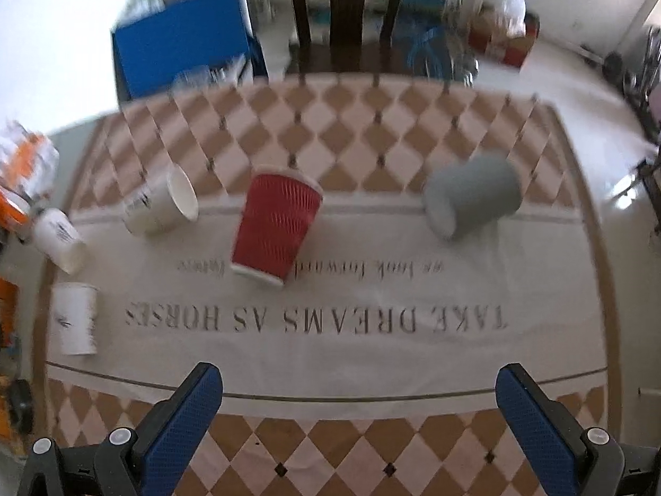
- To start with the leftmost of the two items in the image, which should the arm pick up, the red cup at (x=283, y=202) or the grey cup at (x=468, y=194)? Return JSON.
- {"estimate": "the red cup"}
- If a divider is placed between the grey cup at (x=468, y=194) and the red cup at (x=283, y=202), on which side of it in the image does the grey cup at (x=468, y=194) end up, left or right? Return JSON.
- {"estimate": "right"}
